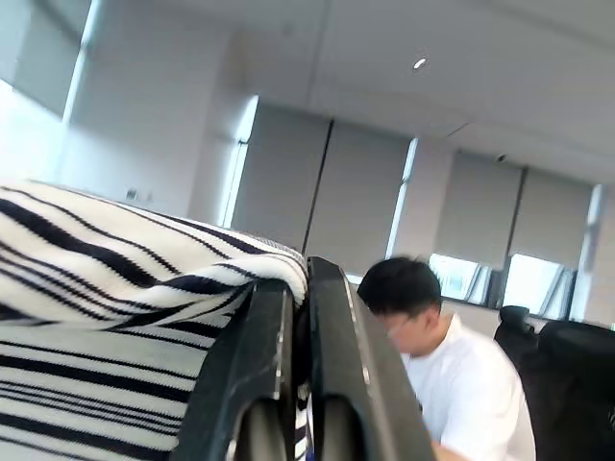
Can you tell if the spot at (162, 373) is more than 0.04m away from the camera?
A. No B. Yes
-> B. Yes
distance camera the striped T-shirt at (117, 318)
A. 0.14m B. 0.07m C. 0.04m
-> B. 0.07m
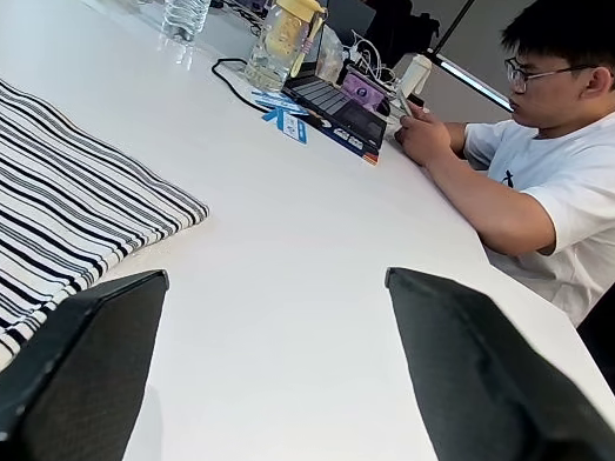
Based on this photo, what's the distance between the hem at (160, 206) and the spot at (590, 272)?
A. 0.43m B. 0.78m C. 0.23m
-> B. 0.78m
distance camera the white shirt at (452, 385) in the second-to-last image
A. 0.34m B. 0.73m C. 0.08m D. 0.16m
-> B. 0.73m
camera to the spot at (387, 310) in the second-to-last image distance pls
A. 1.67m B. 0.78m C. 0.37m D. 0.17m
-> B. 0.78m
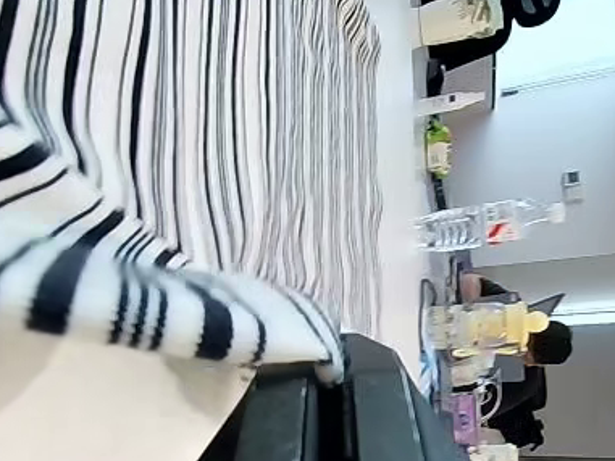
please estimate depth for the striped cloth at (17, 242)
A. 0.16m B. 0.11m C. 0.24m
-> B. 0.11m
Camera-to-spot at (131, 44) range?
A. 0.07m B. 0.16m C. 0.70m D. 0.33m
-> B. 0.16m
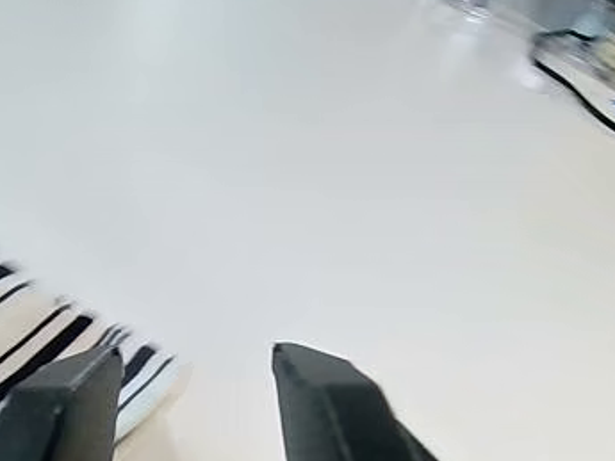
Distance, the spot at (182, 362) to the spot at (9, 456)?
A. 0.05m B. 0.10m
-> B. 0.10m
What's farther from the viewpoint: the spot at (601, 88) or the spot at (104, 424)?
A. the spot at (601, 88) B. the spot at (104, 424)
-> A. the spot at (601, 88)
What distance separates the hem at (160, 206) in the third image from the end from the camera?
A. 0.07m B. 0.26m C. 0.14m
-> B. 0.26m
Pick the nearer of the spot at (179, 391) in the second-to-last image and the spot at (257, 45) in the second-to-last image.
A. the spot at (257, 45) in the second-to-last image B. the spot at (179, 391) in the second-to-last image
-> B. the spot at (179, 391) in the second-to-last image
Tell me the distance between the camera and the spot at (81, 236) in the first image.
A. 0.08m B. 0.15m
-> A. 0.08m
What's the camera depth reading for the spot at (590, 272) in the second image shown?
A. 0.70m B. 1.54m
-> A. 0.70m
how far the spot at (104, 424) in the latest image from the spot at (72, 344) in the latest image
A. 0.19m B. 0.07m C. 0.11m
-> B. 0.07m
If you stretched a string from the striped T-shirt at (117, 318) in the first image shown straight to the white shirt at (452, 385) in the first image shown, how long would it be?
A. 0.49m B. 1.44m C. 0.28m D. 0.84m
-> D. 0.84m
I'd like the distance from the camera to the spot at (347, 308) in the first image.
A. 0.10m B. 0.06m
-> B. 0.06m
